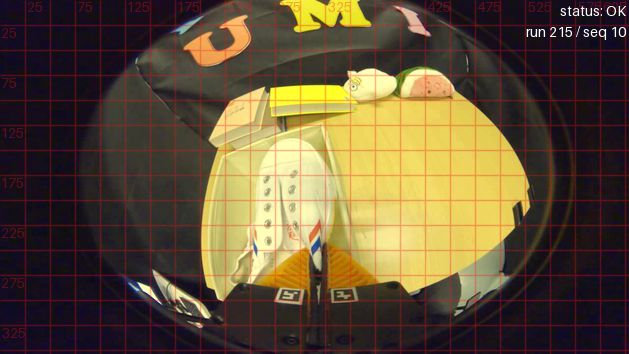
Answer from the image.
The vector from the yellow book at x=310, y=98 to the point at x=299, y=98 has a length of 1.3 inches.
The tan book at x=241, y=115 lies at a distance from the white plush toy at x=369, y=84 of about 16.4 inches.
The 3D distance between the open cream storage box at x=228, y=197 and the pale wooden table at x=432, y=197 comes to 16.4 inches.
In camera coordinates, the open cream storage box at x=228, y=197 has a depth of 10.1 inches.
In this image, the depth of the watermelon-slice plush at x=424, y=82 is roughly 13.8 inches.
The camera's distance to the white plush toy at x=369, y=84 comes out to 15.7 inches.
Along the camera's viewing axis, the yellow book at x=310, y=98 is 16.7 inches out.
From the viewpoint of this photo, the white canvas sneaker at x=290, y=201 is 5.8 inches away.
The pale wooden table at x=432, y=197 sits 11.0 inches from the camera.
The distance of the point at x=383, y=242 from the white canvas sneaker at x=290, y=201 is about 8.8 inches.
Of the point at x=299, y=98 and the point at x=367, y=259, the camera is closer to the point at x=367, y=259.
